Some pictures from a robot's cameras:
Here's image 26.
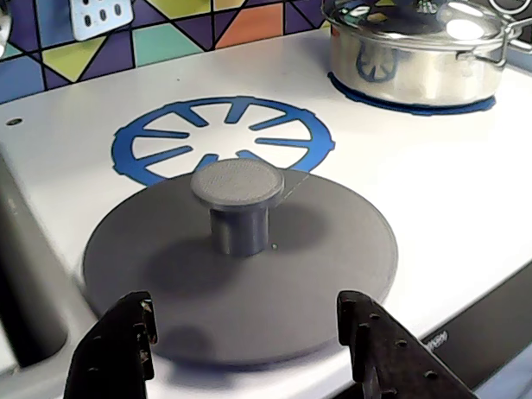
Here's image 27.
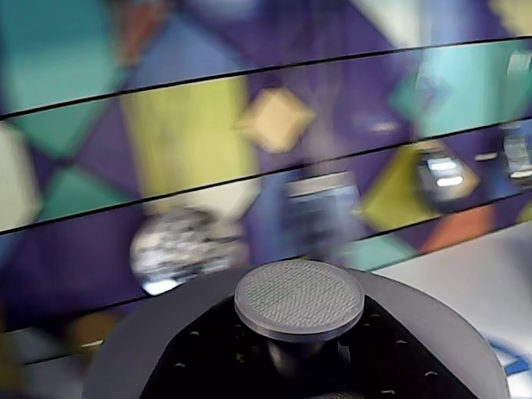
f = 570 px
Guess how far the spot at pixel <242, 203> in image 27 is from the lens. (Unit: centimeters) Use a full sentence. Judging by eye, the spot at pixel <242, 203> in image 27 is 33.6 cm from the camera.
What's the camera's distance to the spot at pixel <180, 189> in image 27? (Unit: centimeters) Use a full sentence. Measured from the camera, the spot at pixel <180, 189> in image 27 is 32.2 cm away.
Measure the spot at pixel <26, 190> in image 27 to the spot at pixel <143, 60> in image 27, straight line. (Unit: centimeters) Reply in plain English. Straight-line distance, the spot at pixel <26, 190> in image 27 to the spot at pixel <143, 60> in image 27: 9.1 cm.
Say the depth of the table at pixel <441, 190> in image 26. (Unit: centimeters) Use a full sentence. The distance between the lens and the table at pixel <441, 190> in image 26 is 20.4 cm.
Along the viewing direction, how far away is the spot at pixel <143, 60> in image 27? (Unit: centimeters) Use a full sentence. The estimated depth of the spot at pixel <143, 60> in image 27 from the camera is 29.1 cm.
